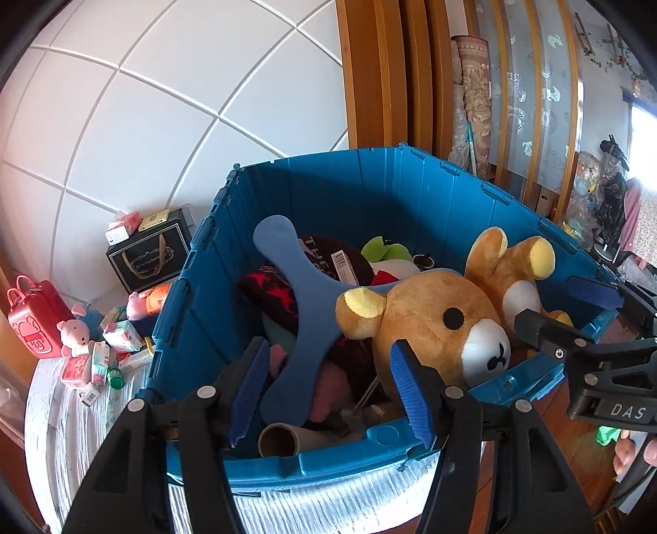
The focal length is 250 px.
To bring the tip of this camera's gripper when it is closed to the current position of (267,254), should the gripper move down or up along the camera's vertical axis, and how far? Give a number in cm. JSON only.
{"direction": "up", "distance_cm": 6.2}

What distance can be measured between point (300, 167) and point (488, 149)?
3.468 feet

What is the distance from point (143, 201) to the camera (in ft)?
2.06

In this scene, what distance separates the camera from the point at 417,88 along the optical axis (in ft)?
2.24

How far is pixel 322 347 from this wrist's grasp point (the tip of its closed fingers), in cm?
11.5

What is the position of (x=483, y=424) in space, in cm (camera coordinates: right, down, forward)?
(5.1, 4.8, 6.1)

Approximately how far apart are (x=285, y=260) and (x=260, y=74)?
2.348ft

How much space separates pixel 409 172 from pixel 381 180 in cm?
9.0

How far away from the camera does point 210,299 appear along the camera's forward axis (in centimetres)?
20.6

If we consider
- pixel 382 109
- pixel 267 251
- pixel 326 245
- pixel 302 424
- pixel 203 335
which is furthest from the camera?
pixel 382 109

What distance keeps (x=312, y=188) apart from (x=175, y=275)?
50.8 cm

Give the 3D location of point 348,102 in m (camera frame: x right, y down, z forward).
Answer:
(0.069, -0.588, 0.695)

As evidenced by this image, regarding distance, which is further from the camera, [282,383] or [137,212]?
[137,212]

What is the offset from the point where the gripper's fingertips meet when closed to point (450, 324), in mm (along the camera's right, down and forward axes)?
(78, -6, 13)

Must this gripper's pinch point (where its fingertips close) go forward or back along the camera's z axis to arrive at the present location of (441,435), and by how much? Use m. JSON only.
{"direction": "back", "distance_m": 0.071}

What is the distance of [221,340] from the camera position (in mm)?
205

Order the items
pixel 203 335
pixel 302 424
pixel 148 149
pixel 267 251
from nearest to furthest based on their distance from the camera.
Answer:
pixel 203 335, pixel 302 424, pixel 267 251, pixel 148 149

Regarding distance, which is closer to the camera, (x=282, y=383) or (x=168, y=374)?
(x=168, y=374)

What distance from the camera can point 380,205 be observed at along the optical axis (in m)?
0.61

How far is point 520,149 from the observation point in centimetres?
93.4

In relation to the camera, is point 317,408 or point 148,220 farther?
point 148,220

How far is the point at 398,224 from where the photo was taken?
1.982ft

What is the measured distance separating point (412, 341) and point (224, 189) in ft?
1.10

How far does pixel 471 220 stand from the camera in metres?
0.34

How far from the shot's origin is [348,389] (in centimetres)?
24.6

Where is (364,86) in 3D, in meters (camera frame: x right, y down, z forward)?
(0.119, -0.629, 0.647)

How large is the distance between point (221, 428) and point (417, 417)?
0.07 m
